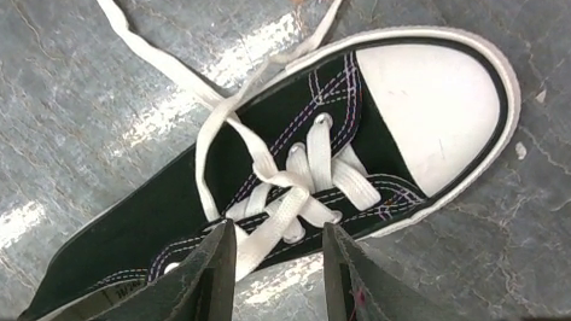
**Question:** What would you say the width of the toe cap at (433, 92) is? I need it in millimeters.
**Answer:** about 45 millimeters

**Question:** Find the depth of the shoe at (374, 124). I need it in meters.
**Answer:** about 0.194 meters

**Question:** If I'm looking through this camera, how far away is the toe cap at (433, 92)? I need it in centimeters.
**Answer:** about 19.0 centimeters

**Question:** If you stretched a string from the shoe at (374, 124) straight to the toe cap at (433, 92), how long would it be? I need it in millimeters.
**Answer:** about 27 millimeters

